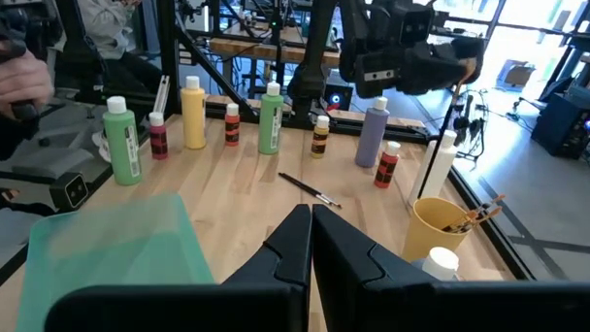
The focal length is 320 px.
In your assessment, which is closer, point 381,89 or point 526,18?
point 381,89

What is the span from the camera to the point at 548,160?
2.881 m

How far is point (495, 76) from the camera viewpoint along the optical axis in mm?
4547

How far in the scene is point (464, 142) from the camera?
2.617m

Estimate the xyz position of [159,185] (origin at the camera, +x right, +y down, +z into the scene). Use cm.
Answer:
(-25.8, 3.8, 59.4)

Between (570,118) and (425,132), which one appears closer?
(425,132)

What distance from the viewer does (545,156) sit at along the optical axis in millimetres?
2936

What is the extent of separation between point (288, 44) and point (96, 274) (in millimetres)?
1560

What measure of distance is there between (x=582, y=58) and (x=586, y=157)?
907mm

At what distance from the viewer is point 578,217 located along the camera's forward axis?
2146mm

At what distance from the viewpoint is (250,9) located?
2.433 m

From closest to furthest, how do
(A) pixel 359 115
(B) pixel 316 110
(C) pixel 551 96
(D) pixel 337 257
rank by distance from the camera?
(D) pixel 337 257, (B) pixel 316 110, (A) pixel 359 115, (C) pixel 551 96

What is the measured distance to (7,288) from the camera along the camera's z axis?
1.253ft

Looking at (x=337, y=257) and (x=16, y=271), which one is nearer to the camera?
(x=337, y=257)

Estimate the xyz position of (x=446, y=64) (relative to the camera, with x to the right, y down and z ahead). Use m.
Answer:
(0.176, -0.118, 0.369)

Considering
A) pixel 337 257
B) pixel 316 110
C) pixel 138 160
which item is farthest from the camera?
pixel 316 110

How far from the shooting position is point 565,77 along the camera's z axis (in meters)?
3.556

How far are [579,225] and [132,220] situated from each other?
2663 millimetres

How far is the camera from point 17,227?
0.590m

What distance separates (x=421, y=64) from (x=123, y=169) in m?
0.519

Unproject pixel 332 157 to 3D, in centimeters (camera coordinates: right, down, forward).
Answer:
(9.1, -2.0, 77.6)

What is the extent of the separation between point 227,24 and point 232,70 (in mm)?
464

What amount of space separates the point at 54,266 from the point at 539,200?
9.158 ft
